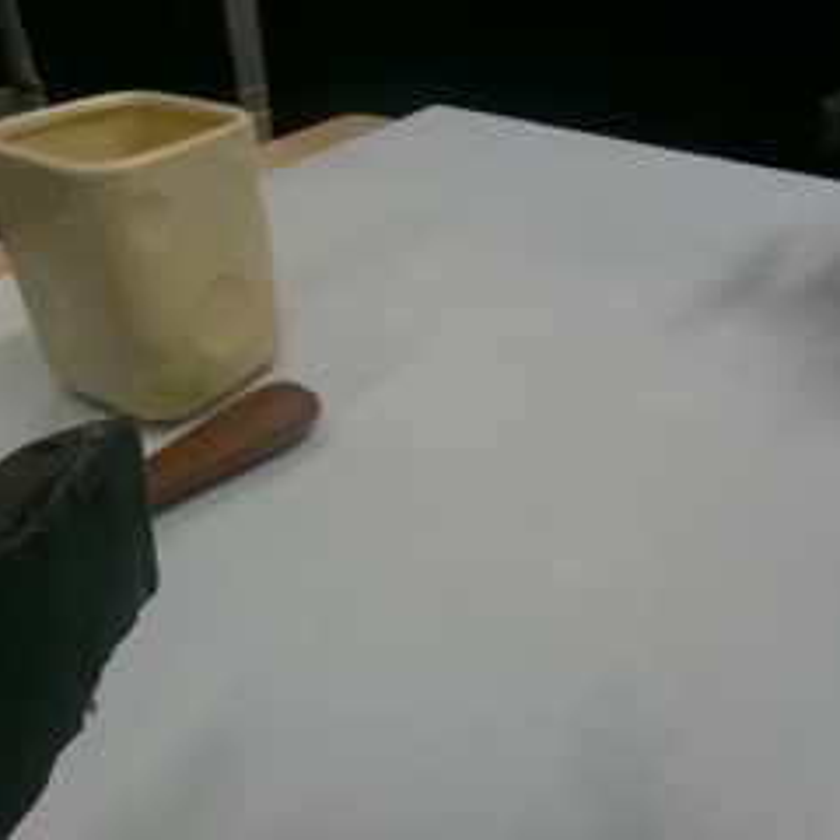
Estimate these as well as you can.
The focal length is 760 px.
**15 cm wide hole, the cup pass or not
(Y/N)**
Y

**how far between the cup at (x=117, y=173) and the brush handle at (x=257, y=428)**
10.0 cm

